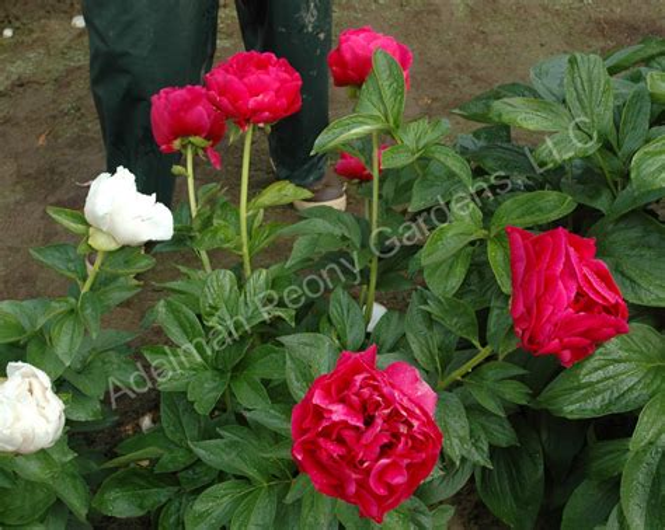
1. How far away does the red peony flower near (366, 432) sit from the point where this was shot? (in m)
1.33
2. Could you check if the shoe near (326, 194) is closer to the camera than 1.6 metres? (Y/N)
N
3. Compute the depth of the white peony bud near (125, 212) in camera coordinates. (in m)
1.56
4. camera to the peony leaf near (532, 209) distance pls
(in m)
1.58
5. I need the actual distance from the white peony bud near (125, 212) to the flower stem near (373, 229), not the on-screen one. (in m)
0.34
